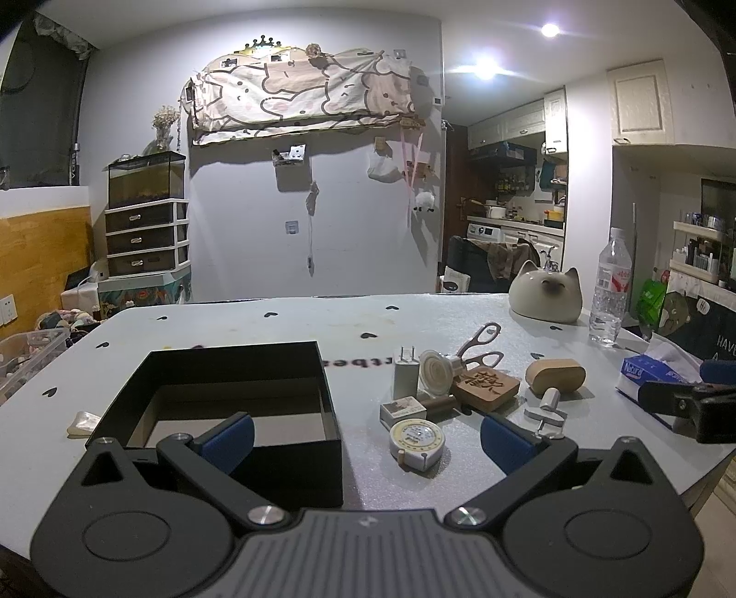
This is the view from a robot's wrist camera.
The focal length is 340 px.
[INFO] the tape measure @ x=417, y=441 breadth: 51 millimeters
[INFO] the black box @ x=190, y=389–the wooden block @ x=484, y=387 distance: 346 millimeters
[INFO] distant one of the wooden block @ x=484, y=387, the tape measure @ x=417, y=441: the wooden block
